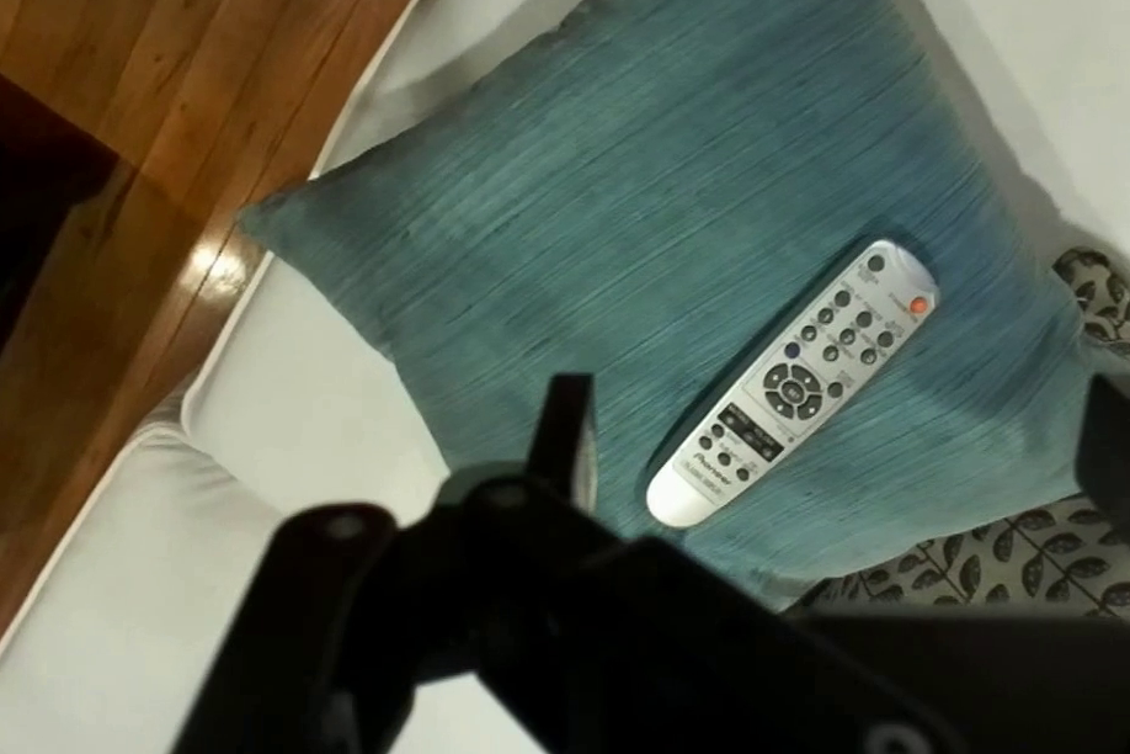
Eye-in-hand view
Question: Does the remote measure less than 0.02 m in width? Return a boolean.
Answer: False

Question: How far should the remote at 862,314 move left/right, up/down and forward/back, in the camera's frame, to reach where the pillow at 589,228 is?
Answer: 0.123 m left, 0.039 m up, 0.004 m forward.

